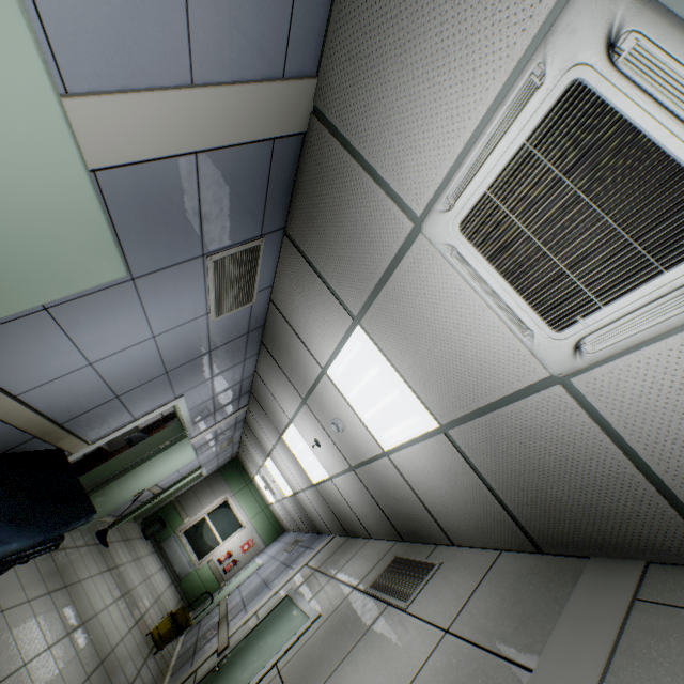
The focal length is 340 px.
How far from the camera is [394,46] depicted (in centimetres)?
147

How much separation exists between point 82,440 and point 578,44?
183 inches

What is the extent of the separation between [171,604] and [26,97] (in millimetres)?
10948

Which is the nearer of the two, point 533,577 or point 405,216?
point 405,216

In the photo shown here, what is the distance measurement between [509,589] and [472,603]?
28 cm

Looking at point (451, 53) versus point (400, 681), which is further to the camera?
point (400, 681)

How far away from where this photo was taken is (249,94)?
5.55ft

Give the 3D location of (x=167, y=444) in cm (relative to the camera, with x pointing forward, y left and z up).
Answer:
(555, 284, -166)

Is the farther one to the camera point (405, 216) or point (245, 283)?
point (245, 283)

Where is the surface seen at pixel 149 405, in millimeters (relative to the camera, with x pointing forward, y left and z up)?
(4004, 2258, -744)

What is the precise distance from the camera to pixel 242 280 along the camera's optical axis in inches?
120

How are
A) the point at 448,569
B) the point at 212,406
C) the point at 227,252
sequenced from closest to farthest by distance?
the point at 227,252, the point at 448,569, the point at 212,406

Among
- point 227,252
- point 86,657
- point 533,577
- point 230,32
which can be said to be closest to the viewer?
point 230,32

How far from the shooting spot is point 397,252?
2012 millimetres

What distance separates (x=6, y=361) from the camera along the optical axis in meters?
2.14

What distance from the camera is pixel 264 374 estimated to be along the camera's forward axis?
5094mm

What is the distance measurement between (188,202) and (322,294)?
118 centimetres

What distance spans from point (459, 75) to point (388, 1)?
453 millimetres

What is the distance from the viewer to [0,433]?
268 centimetres

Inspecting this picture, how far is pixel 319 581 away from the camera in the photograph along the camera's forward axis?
4.73m

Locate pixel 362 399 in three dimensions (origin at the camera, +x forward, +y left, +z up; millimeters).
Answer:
(3121, -190, -522)

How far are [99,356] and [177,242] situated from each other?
1.21 m

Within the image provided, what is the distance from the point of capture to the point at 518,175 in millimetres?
1281
